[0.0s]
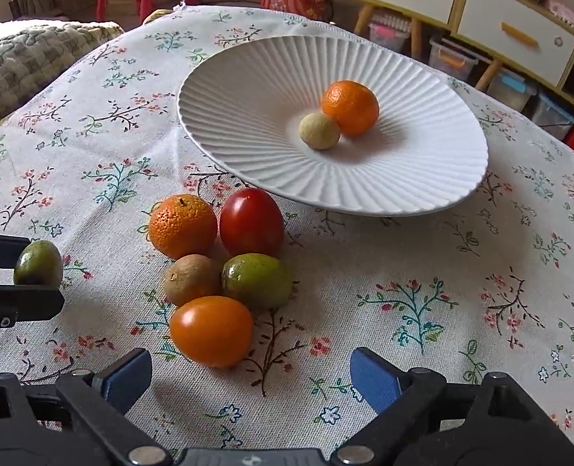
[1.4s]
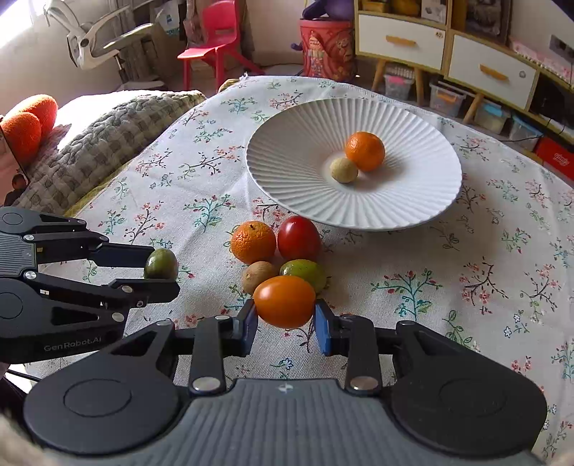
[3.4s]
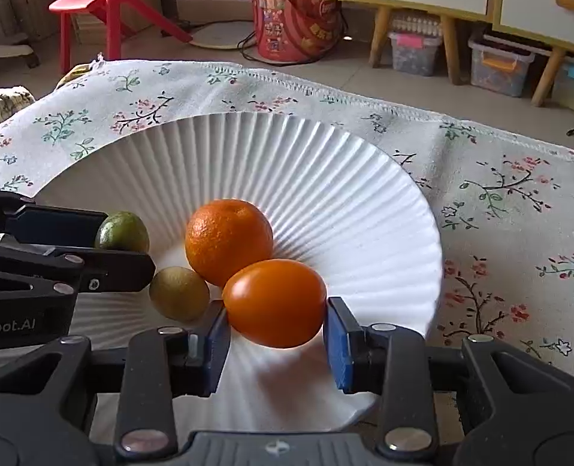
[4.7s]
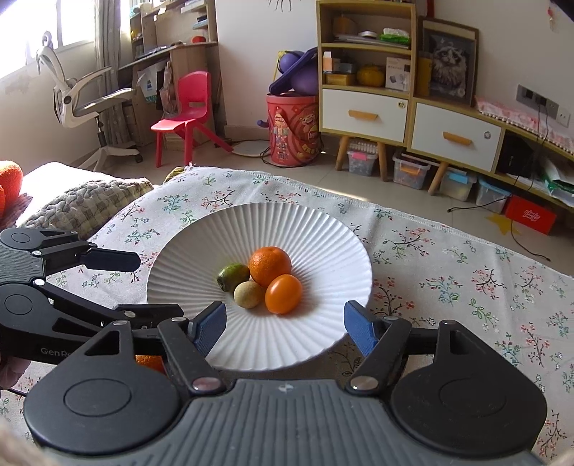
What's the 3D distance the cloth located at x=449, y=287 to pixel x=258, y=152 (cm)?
131.0 centimeters
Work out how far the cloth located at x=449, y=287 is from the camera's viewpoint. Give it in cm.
26.1 centimeters
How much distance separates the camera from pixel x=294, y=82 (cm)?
105.2 centimeters
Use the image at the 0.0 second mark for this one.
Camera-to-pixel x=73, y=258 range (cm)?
17.8 centimeters
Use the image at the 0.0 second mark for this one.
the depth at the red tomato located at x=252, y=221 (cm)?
17.0 centimeters
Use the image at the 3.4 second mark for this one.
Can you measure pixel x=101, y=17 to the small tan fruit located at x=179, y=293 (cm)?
151.0 centimeters
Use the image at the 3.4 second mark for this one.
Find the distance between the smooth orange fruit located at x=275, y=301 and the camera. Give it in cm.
13.4 centimeters
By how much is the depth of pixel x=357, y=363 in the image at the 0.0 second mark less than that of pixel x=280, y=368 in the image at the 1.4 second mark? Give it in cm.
4.4 centimeters
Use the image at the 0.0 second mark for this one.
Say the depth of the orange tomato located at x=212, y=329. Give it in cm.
13.9 centimeters
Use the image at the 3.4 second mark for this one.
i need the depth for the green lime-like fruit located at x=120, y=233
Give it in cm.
19.3 centimeters
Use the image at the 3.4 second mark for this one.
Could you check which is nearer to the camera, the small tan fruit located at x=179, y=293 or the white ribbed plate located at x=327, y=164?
The small tan fruit
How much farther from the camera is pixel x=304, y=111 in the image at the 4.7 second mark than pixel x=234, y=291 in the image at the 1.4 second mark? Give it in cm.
89.6 centimeters
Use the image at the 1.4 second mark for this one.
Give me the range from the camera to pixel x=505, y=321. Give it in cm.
16.0 centimeters
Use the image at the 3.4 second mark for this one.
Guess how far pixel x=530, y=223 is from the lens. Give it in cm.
24.1 centimeters
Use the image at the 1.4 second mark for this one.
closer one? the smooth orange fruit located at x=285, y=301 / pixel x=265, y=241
The smooth orange fruit located at x=285, y=301
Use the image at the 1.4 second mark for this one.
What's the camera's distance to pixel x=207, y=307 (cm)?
19.9 centimeters
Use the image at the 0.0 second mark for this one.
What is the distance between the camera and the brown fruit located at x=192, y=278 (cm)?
15.7 centimeters
